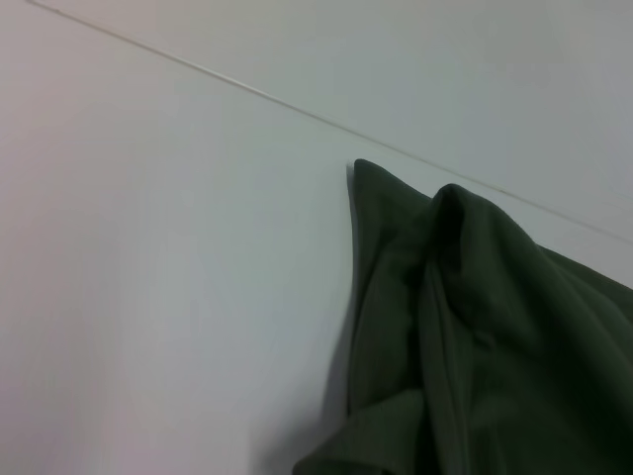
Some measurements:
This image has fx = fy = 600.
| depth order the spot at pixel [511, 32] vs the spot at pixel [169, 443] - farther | The spot at pixel [511, 32]. |
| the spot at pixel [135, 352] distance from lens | 0.209 m. |
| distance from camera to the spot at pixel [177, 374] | 0.211 m. |
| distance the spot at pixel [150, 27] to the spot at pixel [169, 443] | 0.223 m. |
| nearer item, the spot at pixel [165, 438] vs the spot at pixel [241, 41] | The spot at pixel [165, 438]. |
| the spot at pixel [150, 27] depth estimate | 0.323 m. |
